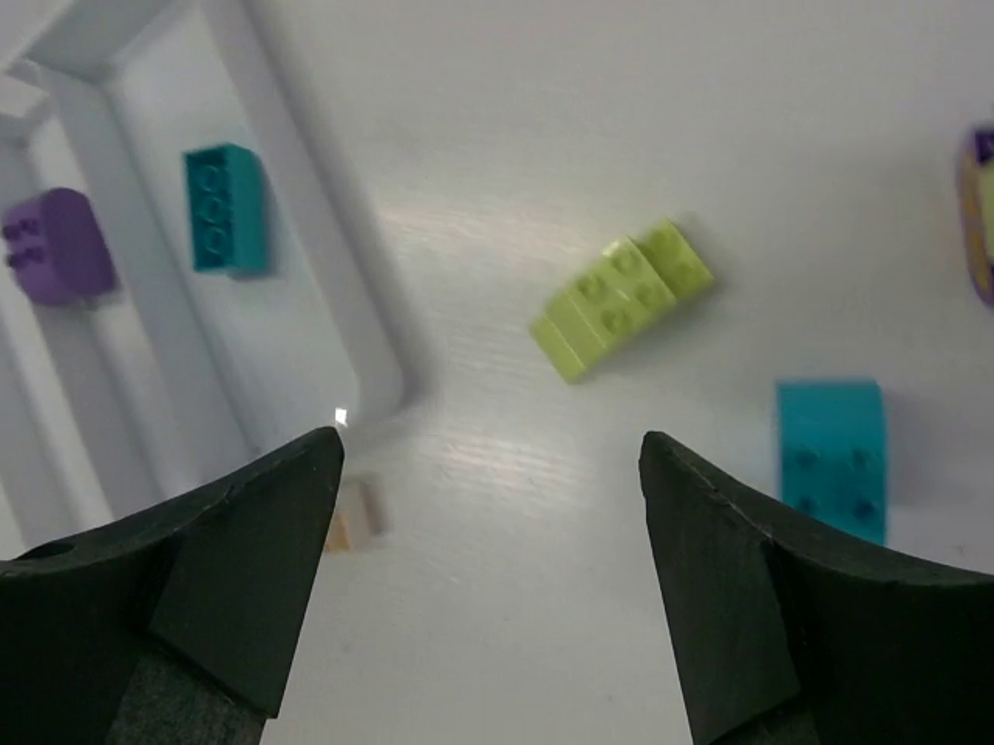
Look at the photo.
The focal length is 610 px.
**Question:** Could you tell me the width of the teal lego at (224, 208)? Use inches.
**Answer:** 1.6 inches.

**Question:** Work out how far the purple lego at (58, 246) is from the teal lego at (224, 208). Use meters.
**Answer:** 0.108 meters.

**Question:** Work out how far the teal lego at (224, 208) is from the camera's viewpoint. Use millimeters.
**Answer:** 314 millimeters.

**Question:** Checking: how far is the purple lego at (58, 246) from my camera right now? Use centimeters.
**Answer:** 33.7 centimeters.

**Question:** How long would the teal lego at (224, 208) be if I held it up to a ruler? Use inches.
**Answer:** 2.7 inches.

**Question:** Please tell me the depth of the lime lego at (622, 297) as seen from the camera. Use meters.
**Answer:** 0.233 meters.

